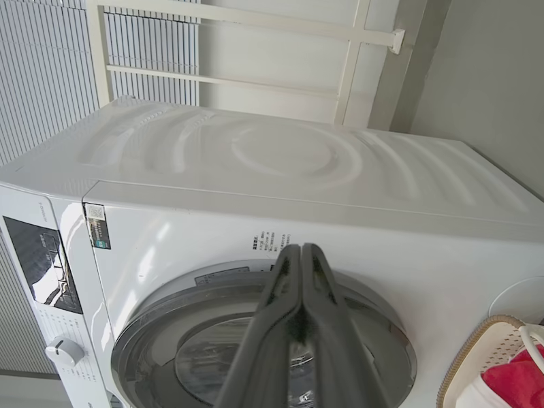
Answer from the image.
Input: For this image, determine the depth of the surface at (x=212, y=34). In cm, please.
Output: 107.5
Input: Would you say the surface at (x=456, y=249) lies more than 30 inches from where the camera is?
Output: no
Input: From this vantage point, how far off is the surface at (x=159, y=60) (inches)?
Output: 43.8
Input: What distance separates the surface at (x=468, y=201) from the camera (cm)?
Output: 45.5
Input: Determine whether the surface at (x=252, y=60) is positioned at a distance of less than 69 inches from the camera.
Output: yes
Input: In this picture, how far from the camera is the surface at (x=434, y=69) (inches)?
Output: 39.3
